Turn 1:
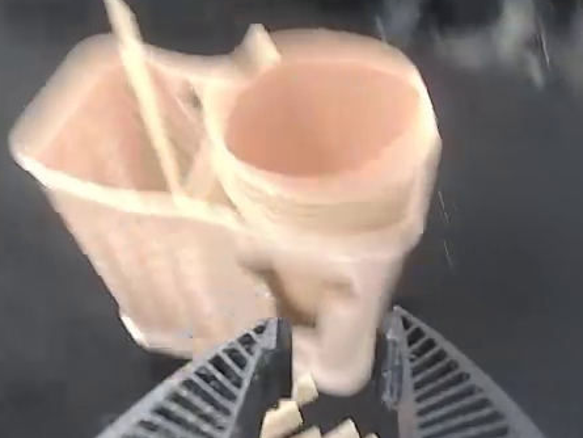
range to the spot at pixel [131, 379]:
32.7 cm.
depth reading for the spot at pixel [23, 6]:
48.2 cm.
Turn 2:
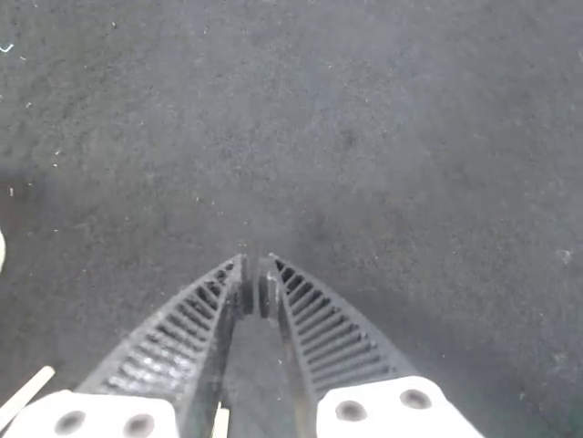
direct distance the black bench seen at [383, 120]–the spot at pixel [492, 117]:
4.3 cm.
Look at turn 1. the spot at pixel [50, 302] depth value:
35.2 cm.
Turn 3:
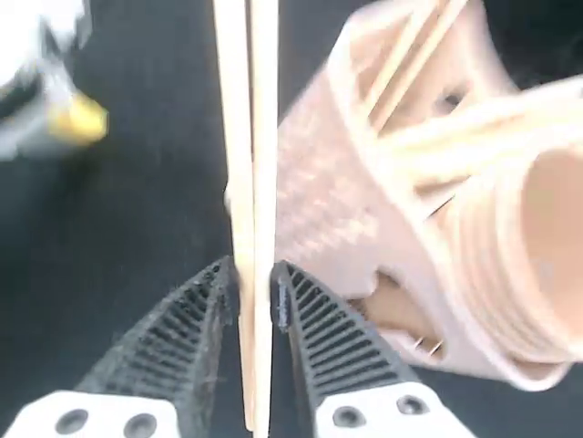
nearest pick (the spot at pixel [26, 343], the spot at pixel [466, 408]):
The spot at pixel [26, 343].
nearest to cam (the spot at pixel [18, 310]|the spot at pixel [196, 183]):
The spot at pixel [18, 310].
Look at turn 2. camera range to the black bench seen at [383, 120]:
17.3 cm.
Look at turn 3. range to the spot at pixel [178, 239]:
25.3 cm.
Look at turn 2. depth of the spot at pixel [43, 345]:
16.6 cm.
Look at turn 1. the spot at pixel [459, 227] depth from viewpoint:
37.3 cm.
